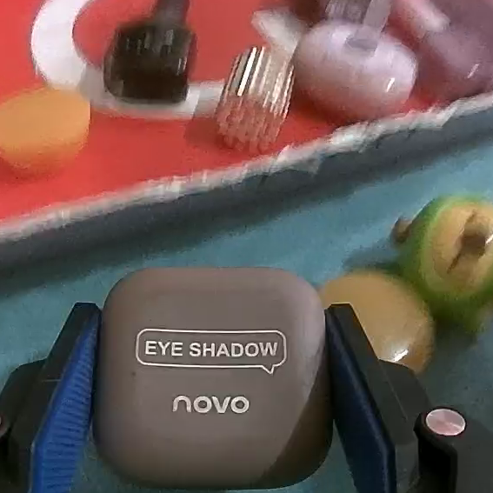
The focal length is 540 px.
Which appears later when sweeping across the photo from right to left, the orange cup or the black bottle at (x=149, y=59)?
the orange cup
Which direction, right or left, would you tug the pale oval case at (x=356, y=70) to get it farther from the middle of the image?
right
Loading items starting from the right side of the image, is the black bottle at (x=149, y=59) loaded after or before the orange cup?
before
